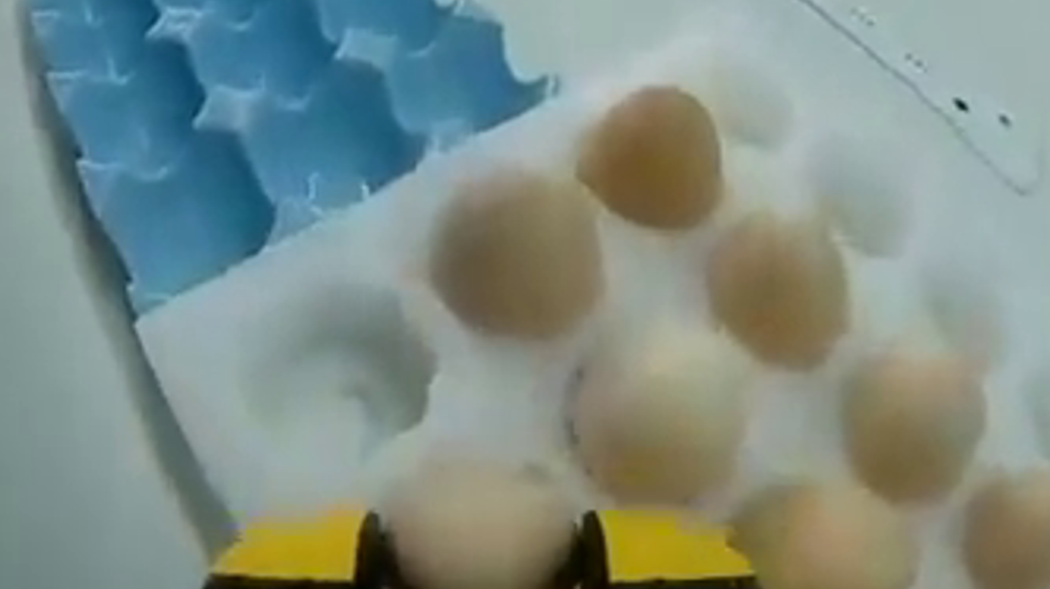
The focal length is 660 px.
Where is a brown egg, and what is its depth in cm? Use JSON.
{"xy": [651, 165], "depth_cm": 17.3}
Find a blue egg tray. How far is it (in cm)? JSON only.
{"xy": [253, 64], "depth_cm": 21.8}
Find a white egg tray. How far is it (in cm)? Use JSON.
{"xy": [316, 370], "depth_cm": 14.6}
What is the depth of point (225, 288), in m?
0.154
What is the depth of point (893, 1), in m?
0.335
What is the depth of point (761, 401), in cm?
14.5
